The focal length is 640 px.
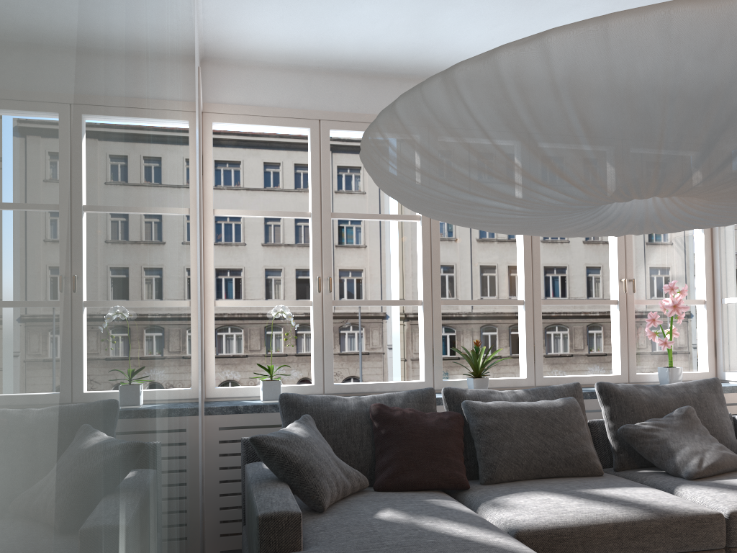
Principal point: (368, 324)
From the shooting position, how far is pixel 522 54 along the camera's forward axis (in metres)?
1.08

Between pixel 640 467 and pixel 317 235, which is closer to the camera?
pixel 640 467

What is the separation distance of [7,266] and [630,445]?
360 centimetres

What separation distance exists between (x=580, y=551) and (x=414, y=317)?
52606 mm

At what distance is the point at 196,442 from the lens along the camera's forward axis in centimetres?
242

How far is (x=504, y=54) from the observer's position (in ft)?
3.59

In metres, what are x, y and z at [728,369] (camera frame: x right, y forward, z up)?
(8.69, 15.39, -1.08)

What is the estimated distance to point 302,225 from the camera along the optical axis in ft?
194

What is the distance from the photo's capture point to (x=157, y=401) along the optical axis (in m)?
0.87

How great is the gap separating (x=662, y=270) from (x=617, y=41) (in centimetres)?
5299

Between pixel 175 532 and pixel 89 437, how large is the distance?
2.81 ft

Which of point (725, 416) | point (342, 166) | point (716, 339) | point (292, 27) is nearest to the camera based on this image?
point (292, 27)

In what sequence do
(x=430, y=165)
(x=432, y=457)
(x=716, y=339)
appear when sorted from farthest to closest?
(x=716, y=339) → (x=432, y=457) → (x=430, y=165)

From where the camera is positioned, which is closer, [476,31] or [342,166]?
[476,31]

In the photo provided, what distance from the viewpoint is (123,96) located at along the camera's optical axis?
0.57 meters

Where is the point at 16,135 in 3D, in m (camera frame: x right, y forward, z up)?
(-0.14, 0.26, 0.08)

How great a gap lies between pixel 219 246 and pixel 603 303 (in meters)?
58.2

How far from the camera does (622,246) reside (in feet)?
14.1

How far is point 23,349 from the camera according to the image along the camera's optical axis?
27 cm

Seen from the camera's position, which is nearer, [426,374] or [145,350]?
[145,350]

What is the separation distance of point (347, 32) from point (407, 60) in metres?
0.49

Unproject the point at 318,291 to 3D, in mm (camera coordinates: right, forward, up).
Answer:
(-295, 3747, 195)

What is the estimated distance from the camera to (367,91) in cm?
391
